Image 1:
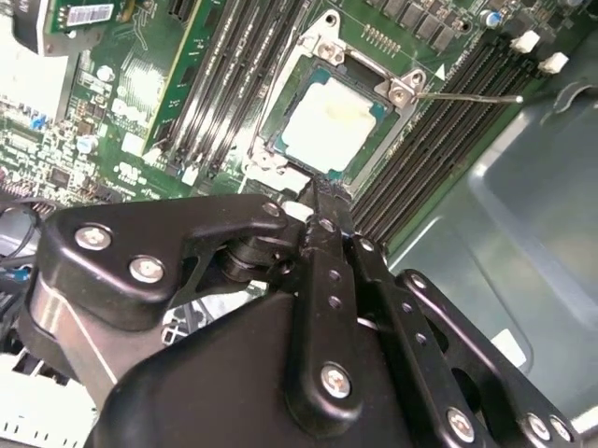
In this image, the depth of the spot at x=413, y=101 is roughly 20.4 centimeters.
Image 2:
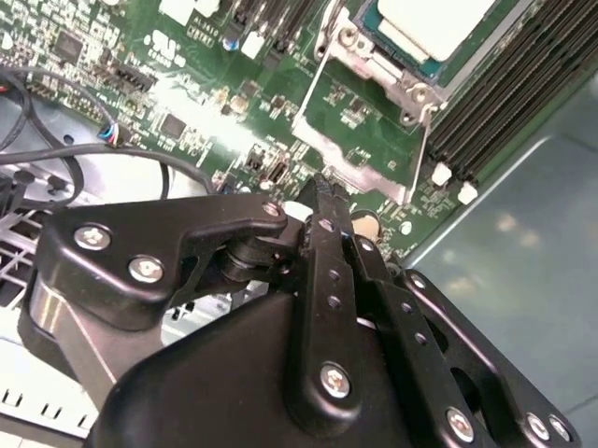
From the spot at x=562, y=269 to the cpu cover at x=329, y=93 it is 13.2 centimeters.
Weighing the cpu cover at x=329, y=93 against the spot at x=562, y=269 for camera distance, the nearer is the spot at x=562, y=269.
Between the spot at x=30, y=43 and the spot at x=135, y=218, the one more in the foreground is the spot at x=135, y=218.
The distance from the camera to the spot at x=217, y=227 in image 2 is 9.4 centimeters.
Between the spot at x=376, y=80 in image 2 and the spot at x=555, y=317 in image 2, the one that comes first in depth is the spot at x=555, y=317 in image 2.
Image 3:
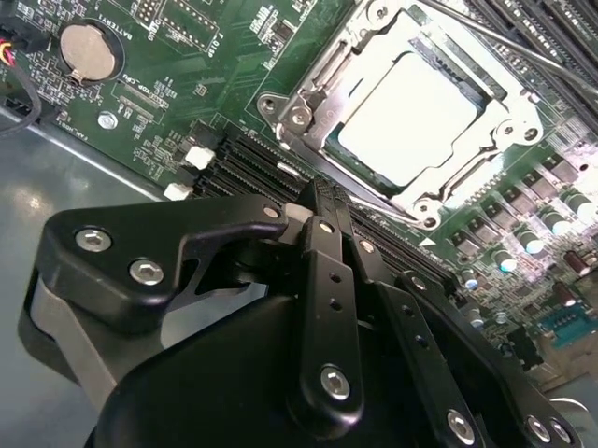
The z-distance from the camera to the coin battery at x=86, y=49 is 13.6 centimeters.
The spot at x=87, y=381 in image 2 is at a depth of 6.3 centimeters.
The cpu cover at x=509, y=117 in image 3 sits 14.5 centimeters from the camera.
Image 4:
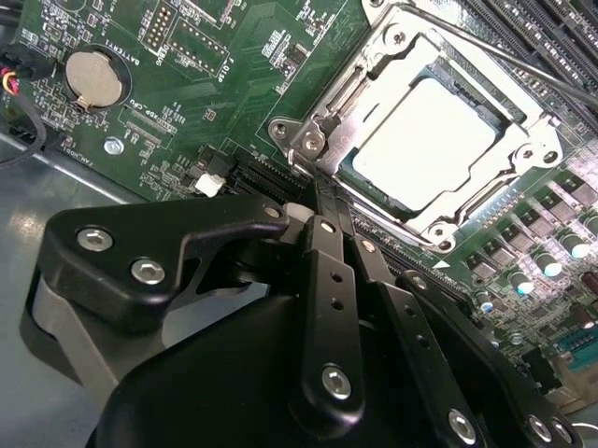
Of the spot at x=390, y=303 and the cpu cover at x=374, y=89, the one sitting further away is the cpu cover at x=374, y=89.
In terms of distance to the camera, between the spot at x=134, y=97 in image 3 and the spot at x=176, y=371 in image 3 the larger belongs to the spot at x=134, y=97 in image 3.
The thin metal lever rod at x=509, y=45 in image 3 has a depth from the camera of 13.3 centimeters.
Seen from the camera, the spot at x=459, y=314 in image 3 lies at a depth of 11.0 centimeters.
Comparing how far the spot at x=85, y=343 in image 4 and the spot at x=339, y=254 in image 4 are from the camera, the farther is the spot at x=339, y=254 in image 4.
